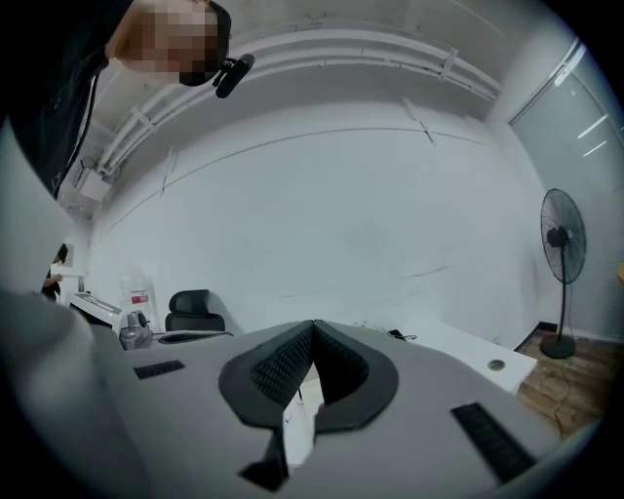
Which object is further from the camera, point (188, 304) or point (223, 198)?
point (223, 198)

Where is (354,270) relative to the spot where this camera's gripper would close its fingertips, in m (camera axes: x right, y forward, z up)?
(0.230, 0.677, -0.078)

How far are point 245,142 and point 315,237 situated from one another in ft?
3.388

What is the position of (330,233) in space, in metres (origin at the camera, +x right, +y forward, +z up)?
(0.093, 0.832, 0.075)

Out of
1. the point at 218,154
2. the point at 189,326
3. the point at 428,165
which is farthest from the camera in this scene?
the point at 218,154

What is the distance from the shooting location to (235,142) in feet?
3.419

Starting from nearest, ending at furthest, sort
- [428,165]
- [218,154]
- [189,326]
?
1. [189,326]
2. [428,165]
3. [218,154]

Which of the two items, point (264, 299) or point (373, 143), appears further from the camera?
point (373, 143)

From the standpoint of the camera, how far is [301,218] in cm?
86.3

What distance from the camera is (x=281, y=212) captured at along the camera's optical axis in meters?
0.883

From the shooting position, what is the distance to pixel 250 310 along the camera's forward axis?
80.2 centimetres

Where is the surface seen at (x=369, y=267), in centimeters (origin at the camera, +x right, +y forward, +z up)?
(30.5, 77.7, -11.6)

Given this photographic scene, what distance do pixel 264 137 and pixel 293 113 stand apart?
1.226 feet

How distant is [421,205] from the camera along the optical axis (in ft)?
2.637

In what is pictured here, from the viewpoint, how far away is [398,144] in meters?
0.896

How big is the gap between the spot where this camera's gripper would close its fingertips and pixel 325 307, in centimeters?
71.8

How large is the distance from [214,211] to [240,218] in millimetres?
254

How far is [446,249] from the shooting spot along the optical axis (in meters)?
0.739

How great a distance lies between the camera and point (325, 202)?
34.13 inches

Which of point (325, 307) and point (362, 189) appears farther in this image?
point (362, 189)

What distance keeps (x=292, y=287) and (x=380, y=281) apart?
493 mm

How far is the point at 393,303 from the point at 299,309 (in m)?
0.521

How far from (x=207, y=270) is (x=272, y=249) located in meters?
0.506

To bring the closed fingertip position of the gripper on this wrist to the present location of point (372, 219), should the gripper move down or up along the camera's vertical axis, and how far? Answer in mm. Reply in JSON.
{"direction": "up", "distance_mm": 210}

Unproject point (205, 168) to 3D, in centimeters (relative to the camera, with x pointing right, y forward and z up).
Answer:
(-95.5, 103.2, 69.2)

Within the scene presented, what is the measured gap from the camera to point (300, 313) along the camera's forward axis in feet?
2.531

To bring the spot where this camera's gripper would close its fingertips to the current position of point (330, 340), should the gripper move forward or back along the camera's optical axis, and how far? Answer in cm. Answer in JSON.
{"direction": "back", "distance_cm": 2.2}
